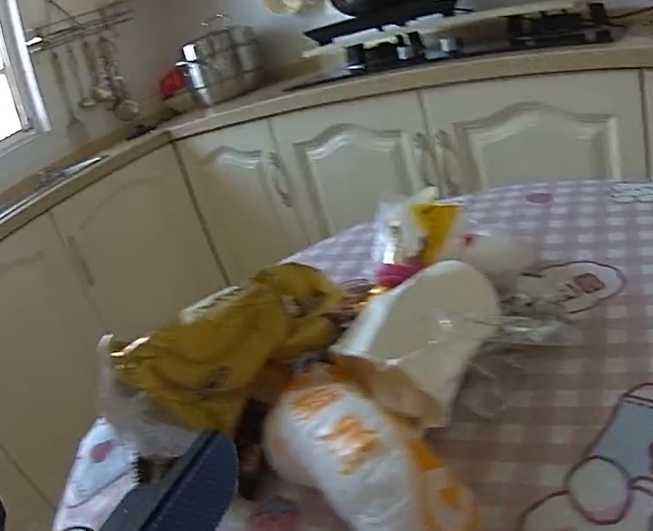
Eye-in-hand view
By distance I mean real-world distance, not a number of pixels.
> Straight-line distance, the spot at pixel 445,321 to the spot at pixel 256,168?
About 1093 millimeters
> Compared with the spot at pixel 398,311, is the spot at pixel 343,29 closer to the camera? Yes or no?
No
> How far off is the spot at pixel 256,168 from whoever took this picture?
About 1274 millimeters
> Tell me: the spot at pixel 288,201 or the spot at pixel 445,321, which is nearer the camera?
The spot at pixel 445,321
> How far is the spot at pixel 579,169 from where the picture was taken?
About 802 millimeters
